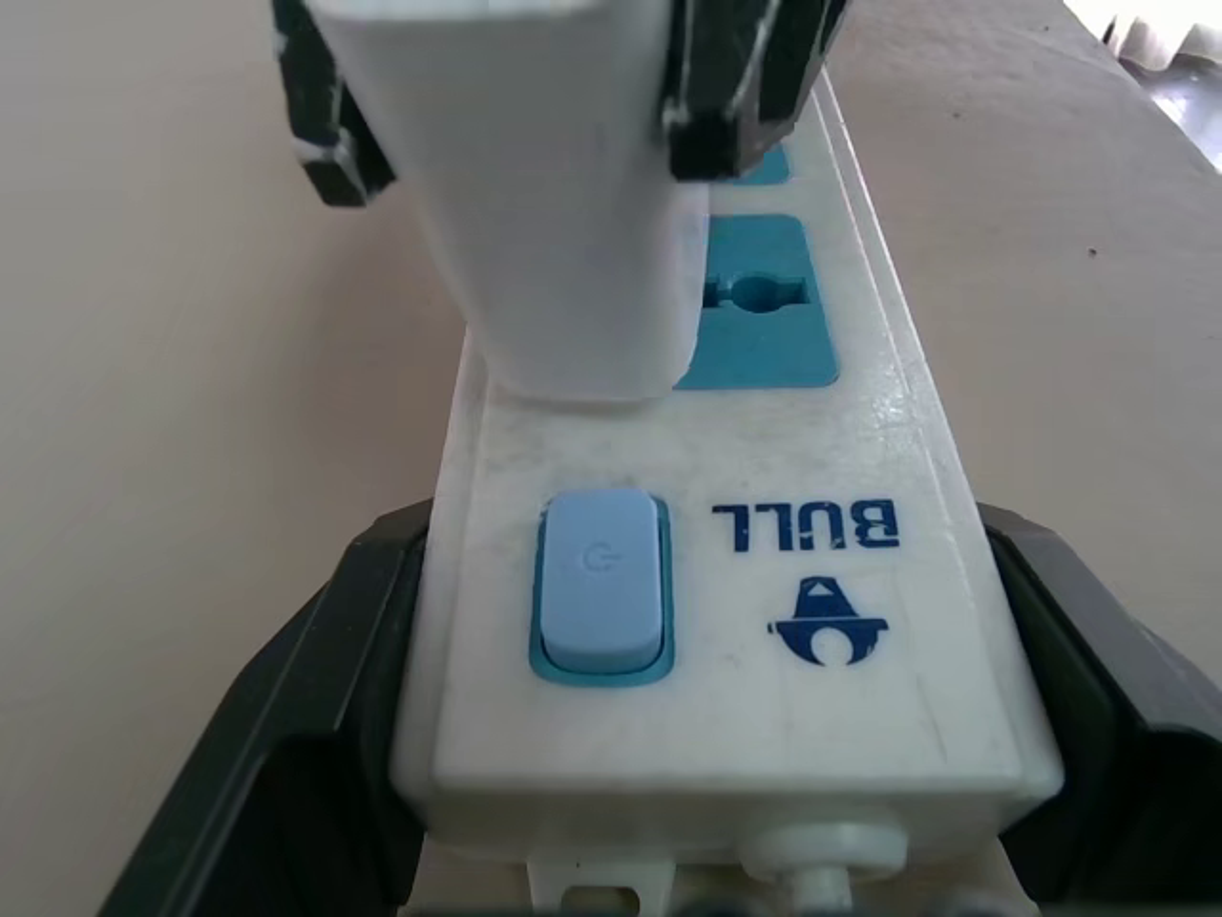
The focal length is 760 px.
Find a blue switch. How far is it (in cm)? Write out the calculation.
Pixel: (600, 631)
Edges: (602, 490), (602, 682)
Span in pixels = 682 - 490 = 192 px
Real span ~ 1.9 cm
Distance from the camera = focal length * real span / span in pixels = 760 * 1.9 / 192 = 7.5 cm
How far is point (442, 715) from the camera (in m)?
0.07
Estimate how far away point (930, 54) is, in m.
0.21
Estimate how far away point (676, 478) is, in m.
0.08
